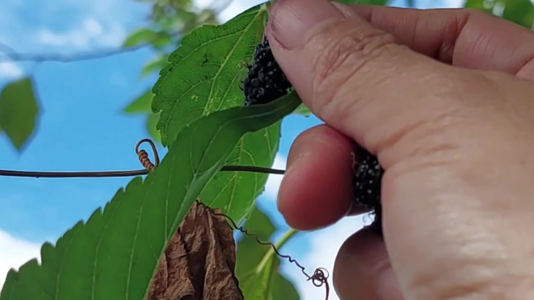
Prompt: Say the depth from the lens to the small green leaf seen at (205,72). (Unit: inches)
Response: 9in

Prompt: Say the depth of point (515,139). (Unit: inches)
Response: 7in

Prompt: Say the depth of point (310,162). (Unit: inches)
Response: 8in

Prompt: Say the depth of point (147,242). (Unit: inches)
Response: 7in

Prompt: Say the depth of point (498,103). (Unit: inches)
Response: 7in

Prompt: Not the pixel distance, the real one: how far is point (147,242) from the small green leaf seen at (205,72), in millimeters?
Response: 59mm

